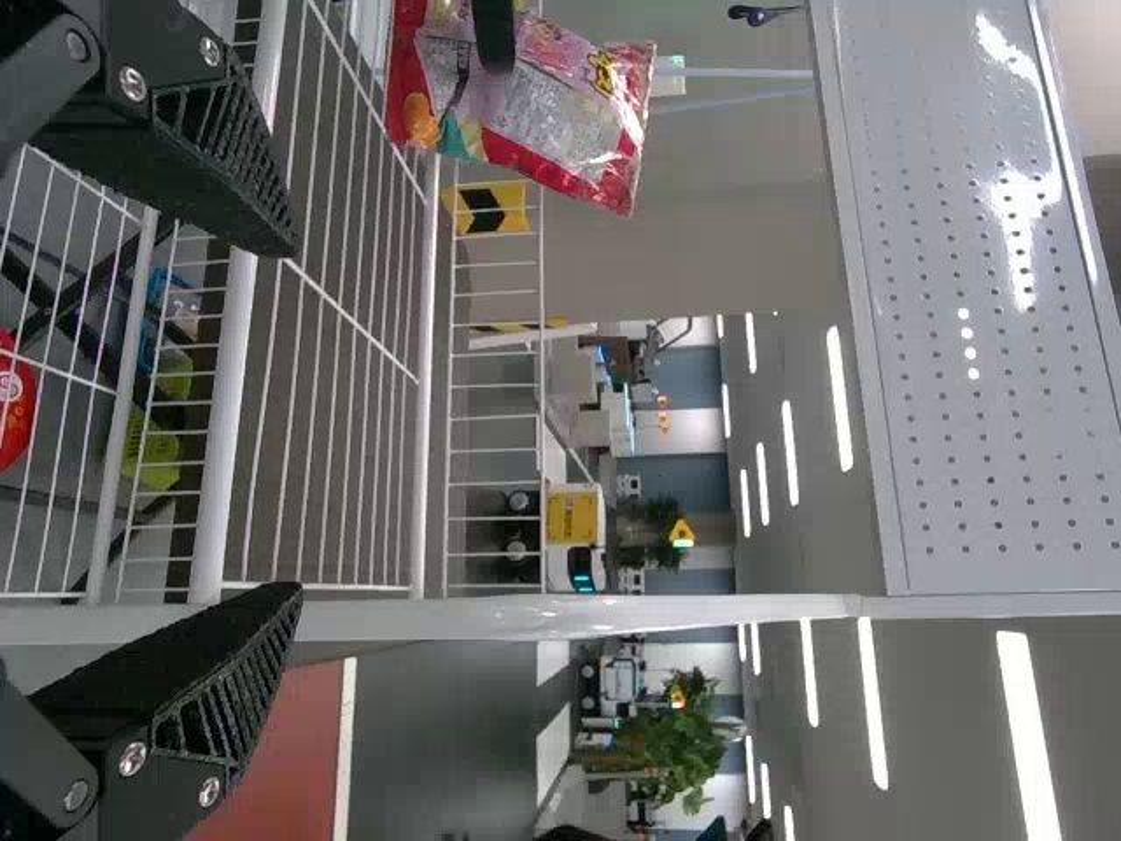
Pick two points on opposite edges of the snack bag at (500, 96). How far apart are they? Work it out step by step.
Physical size ~ 20.8 cm
Opposite edges: (389, 69), (644, 131)
Size in pixels = sqrt((644 - 389)**2 + (131 - 69)**2) = 262 px
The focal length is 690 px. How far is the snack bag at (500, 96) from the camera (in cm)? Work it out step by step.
Depth = focal length * physical size / size in pixels = 690 * 20.8 / 262 = 54.8 cm
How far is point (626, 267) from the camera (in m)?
2.072
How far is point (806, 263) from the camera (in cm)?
206.0
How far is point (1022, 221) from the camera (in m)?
0.541
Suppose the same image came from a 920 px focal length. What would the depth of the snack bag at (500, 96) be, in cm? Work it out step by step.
Depth = focal length * physical size / size in pixels = 920 * 20.8 / 262 = 73.0 cm
